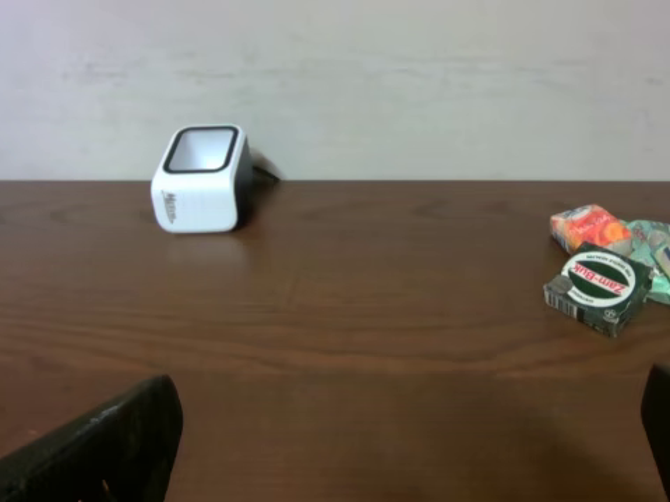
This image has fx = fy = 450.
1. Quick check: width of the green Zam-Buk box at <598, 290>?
65 millimetres.
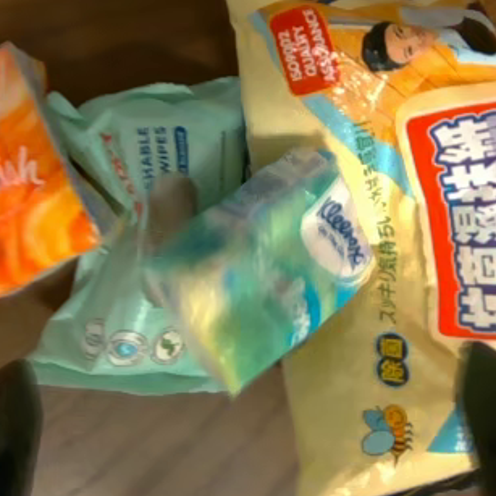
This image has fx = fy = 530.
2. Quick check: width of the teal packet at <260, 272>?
78 millimetres.
